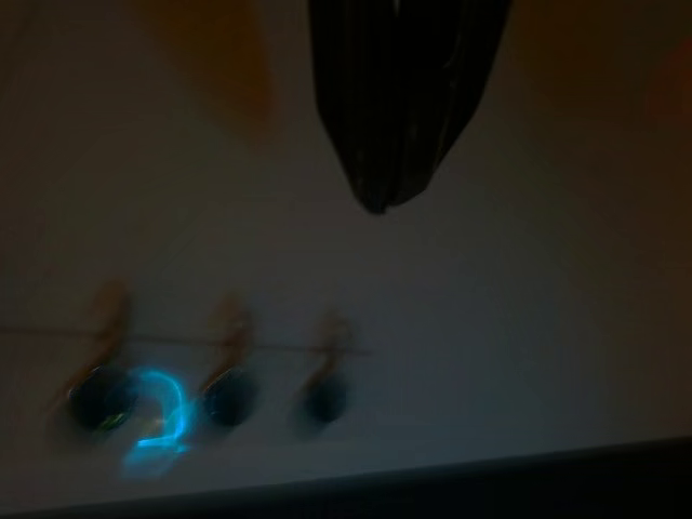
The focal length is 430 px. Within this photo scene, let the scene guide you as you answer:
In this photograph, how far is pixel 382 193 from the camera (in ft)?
0.295

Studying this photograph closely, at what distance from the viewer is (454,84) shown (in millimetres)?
69

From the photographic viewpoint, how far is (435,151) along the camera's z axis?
0.080 metres

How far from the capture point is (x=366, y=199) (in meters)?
0.094

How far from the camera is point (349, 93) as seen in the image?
7.1 cm
